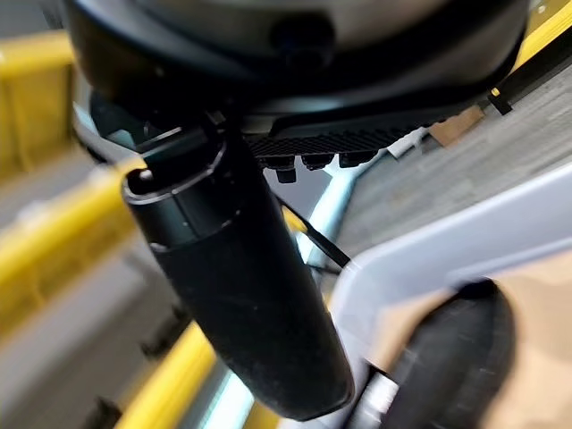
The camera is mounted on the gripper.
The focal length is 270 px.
### What's the depth of the spot at pixel (x=345, y=284) in this frame?
(A) 43.0 cm
(B) 86.9 cm
(C) 30.2 cm
(D) 61.1 cm
A

### How much farther into the scene does the spot at pixel (x=515, y=376) lie than the spot at pixel (x=267, y=155)?
(A) 16.1 cm
(B) 9.2 cm
A

### Now determine: the spot at pixel (x=130, y=117) or the spot at pixel (x=330, y=381), which is farther from the camera?
(A) the spot at pixel (x=330, y=381)
(B) the spot at pixel (x=130, y=117)
A

### How far from the camera would you say the spot at pixel (x=289, y=57) is?
(A) 2.7 cm
(B) 4.7 cm
(C) 8.2 cm
B

### 70 cm: is the spot at pixel (x=501, y=134) farther than that from the camera?
(A) Yes
(B) No
A

### What's the length of the vector from the spot at pixel (x=330, y=381) to the spot at pixel (x=345, y=284)?
(A) 36.0 cm
(B) 8.0 cm
(C) 17.0 cm
A

### Estimate, in the real 3D scene, the distance from the spot at pixel (x=130, y=117) to the spot at pixel (x=289, y=57).
(A) 1.9 cm
(B) 1.0 cm
(C) 3.4 cm
(D) 6.1 cm
C

